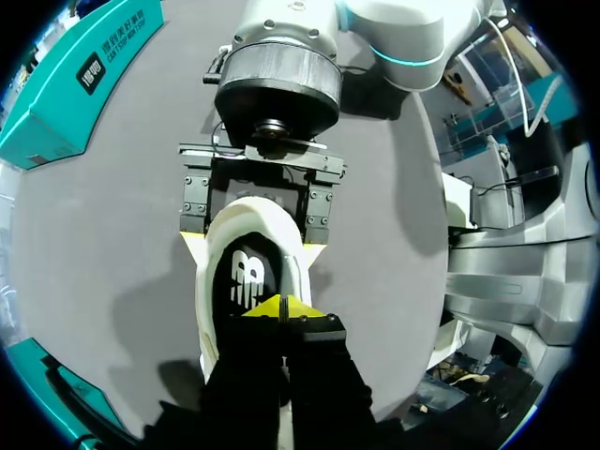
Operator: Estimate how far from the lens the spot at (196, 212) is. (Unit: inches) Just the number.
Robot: 6
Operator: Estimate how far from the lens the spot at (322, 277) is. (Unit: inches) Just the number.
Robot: 9
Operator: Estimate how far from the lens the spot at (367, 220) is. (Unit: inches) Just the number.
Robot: 9
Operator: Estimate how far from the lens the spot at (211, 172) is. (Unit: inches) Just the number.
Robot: 6
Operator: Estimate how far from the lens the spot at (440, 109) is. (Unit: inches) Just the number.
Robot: 60
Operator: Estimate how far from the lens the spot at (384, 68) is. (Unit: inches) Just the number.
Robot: 7
